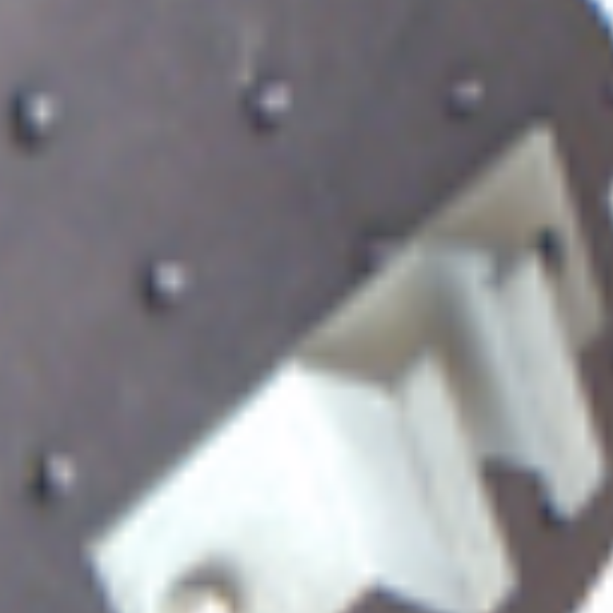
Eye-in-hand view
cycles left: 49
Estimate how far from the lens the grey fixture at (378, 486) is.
17.2cm

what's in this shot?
A blurry close-up of a pale, angular bracket-like part on a dark surface dotted with small raised bumps.

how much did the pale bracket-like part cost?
Can't tell from a photo.

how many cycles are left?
49 cycles

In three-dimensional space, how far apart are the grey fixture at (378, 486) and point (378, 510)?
0.4cm

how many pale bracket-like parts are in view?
There's one pale bracket-like part.

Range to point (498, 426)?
18.5cm

